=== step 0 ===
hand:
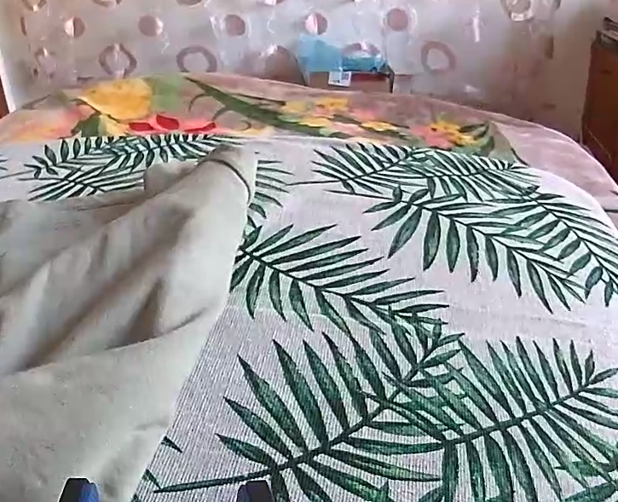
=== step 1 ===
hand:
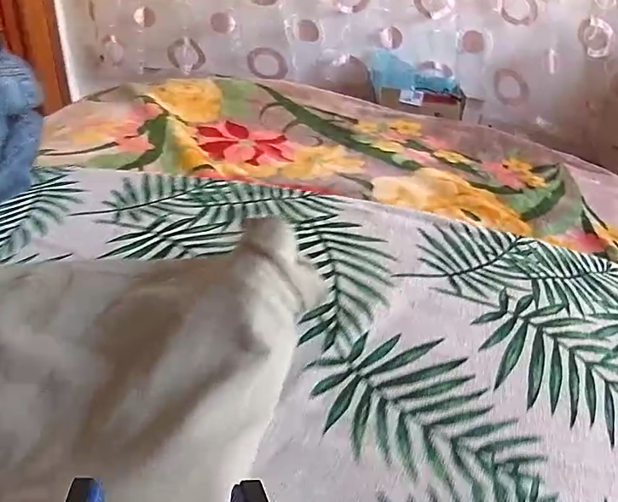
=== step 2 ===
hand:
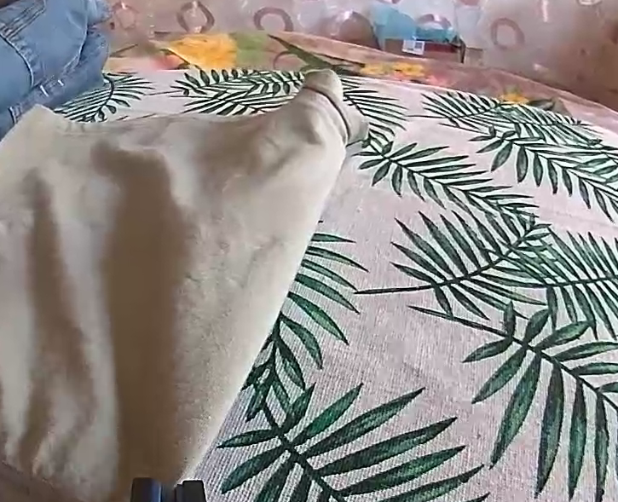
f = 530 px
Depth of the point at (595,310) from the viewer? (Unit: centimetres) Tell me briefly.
I'd say 22.4 centimetres.
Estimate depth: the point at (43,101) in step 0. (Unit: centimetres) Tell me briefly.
Looks like 125.3 centimetres.
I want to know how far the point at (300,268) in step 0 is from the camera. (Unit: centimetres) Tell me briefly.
About 24.2 centimetres from the camera.
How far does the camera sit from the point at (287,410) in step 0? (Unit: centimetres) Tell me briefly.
17.1 centimetres, roughly.
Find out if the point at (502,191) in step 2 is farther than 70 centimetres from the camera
no
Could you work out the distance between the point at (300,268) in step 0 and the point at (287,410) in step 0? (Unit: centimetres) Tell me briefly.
8.4 centimetres
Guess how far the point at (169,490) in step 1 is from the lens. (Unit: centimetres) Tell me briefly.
The point at (169,490) in step 1 sits about 14.5 centimetres away.
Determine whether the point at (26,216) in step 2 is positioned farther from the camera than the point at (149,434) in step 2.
yes
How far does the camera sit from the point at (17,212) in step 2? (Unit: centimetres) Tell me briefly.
Depth: 23.5 centimetres.
